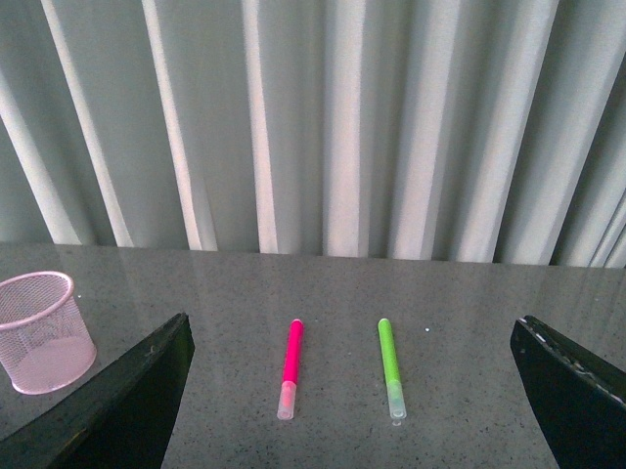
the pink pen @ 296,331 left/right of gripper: left
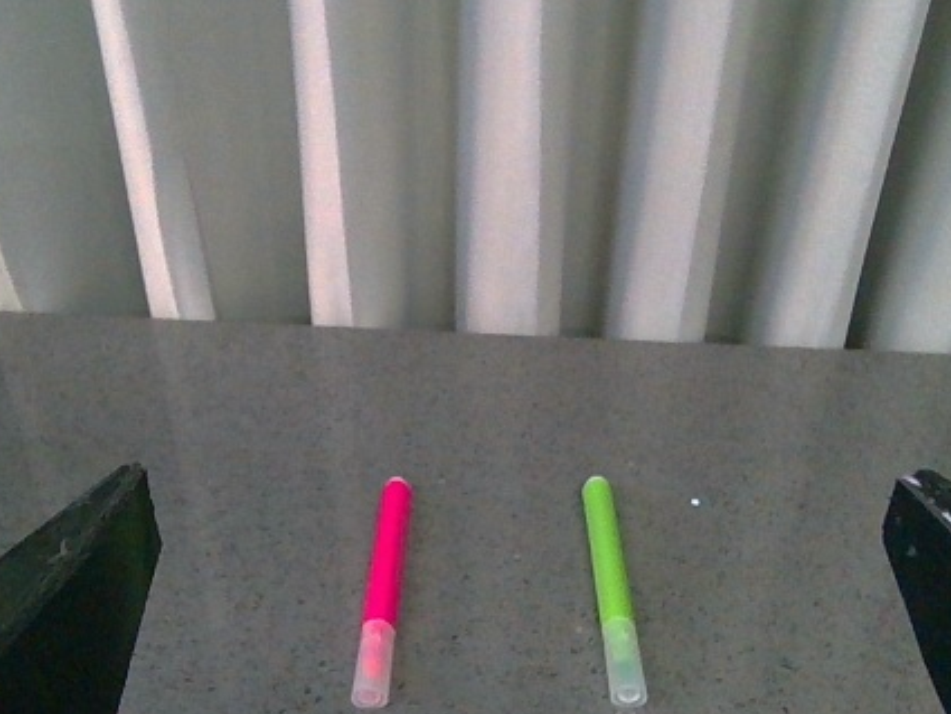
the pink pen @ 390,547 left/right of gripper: left
